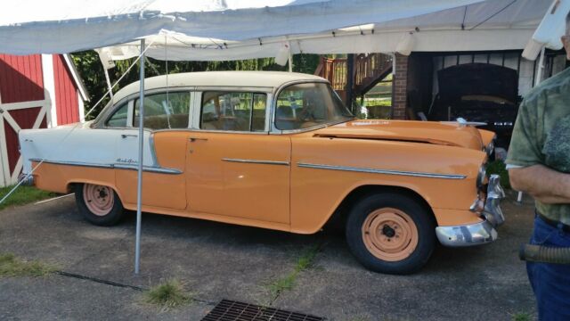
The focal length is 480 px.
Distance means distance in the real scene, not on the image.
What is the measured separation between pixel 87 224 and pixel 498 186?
4.41 m

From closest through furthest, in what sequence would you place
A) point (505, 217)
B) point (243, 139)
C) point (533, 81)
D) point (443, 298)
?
point (443, 298)
point (243, 139)
point (505, 217)
point (533, 81)

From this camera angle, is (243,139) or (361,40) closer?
(243,139)

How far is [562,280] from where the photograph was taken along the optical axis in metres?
1.71

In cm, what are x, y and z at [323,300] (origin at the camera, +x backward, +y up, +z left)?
(-364, -107, -30)

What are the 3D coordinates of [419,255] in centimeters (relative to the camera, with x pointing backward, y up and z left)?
(-394, -78, -111)

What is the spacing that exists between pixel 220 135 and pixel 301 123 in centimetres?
79

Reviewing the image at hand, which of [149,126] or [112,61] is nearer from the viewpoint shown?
[149,126]

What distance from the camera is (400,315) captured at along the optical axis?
3.41 meters

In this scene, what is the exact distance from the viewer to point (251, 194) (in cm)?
443

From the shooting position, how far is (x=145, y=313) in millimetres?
3508

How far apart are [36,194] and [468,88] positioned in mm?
7977

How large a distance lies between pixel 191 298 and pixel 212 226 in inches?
69.9

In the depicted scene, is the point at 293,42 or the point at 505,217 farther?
the point at 293,42

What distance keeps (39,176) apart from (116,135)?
3.99 ft

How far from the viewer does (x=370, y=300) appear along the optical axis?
3619 mm

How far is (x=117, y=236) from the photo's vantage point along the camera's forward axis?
5141 mm

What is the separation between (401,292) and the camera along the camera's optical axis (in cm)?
375

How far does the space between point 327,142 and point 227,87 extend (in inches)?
50.0

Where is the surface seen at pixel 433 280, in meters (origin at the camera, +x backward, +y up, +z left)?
(-3.96, -0.99, -1.23)

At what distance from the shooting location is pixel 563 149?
5.45 feet

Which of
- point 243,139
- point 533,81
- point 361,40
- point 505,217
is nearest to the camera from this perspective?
point 243,139

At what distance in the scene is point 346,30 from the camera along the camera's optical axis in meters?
7.78
